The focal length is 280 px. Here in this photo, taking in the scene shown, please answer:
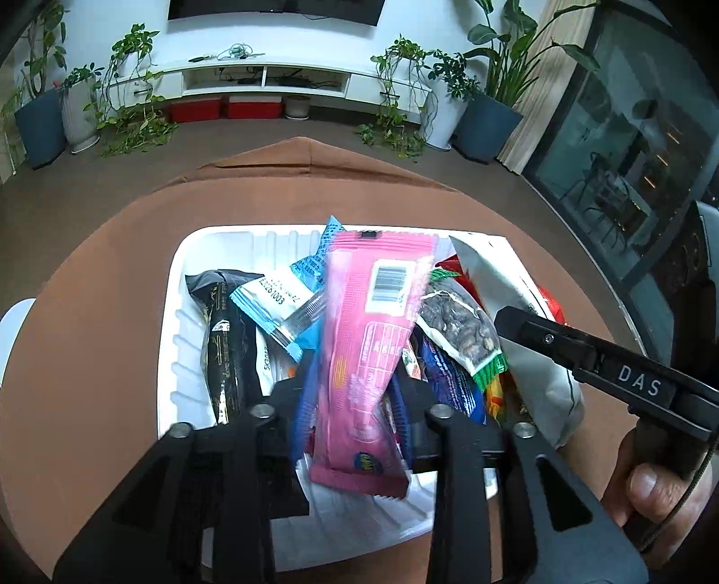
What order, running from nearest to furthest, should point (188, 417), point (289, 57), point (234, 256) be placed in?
point (188, 417) → point (234, 256) → point (289, 57)

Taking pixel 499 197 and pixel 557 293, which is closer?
pixel 557 293

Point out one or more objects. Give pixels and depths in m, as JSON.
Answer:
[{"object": "light blue packet", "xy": [279, 306], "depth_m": 0.144}, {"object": "pink snack packet", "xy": [372, 324], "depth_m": 0.102}, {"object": "white tray", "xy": [215, 245], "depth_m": 0.165}, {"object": "white TV console", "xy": [265, 81], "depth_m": 1.324}, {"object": "black packet", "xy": [224, 332], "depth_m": 0.129}]

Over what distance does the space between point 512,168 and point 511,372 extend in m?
2.55

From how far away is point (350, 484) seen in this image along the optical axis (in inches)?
3.44

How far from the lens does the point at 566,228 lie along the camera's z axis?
182.7cm

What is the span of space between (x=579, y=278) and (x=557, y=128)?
4.824 ft

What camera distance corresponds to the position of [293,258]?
18.4 cm

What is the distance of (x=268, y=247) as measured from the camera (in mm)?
178

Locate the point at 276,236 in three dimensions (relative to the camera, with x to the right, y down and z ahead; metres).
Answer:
(-0.052, -0.033, 0.176)

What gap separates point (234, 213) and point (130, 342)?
0.468ft

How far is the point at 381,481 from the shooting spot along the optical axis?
0.275 feet

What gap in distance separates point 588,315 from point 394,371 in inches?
13.51

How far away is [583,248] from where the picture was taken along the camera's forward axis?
1.73 metres

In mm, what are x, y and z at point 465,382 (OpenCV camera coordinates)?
(61, 53, 138)

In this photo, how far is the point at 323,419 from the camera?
0.327 ft

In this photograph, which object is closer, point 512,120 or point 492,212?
point 492,212

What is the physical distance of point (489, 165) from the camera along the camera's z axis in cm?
201.4
